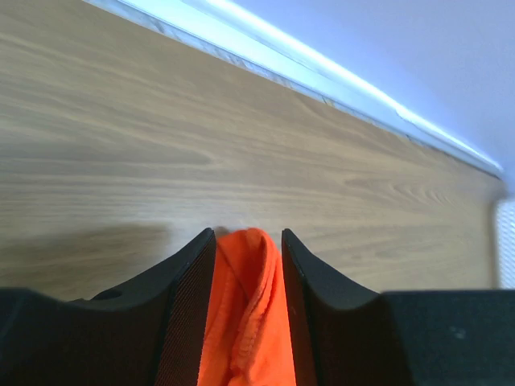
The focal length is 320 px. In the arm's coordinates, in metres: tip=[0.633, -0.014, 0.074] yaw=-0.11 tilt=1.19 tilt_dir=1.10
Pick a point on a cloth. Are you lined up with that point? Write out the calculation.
Cloth: at (247, 345)
Where the gripper would land if lowered vertically: (192, 235)
Offset right in the image ~ 0.024 m
Offset up in the image ~ -0.062 m
Image right, in the arm's axes = (cos(yaw), sin(yaw)) = (cos(-0.11), sin(-0.11)) = (0.994, -0.110)
Image up, in the arm's axes = (-sin(yaw), cos(yaw)) = (0.110, 0.994)
Move = offset right * image right + offset up * image up = 0.024 * (0.994, -0.110) + (-0.062) * (0.110, 0.994) = (0.017, -0.064) m
Target = tip + move = (0.633, -0.014) + (0.017, -0.064) = (0.650, -0.078) m
Length of the move = sqrt(0.017**2 + (-0.064)**2) = 0.066 m
Lined up (within 0.02 m)? 0.066 >= 0.02, so no
